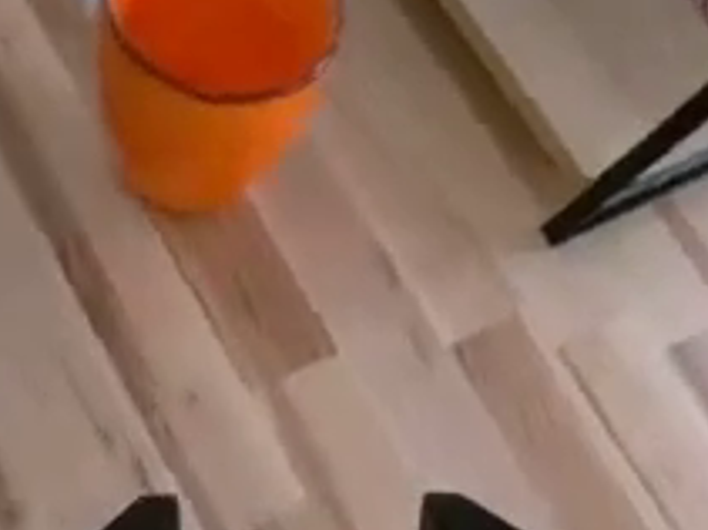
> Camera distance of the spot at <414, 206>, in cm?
Approximately 50.1 cm.
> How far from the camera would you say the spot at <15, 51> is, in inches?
Close to 18.9 in.
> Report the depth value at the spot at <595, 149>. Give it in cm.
The depth is 48.4 cm.
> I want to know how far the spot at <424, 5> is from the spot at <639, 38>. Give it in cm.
Approximately 10.3 cm.
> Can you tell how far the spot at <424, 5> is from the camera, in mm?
Somewhere near 556 mm.
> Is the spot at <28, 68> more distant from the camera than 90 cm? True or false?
false
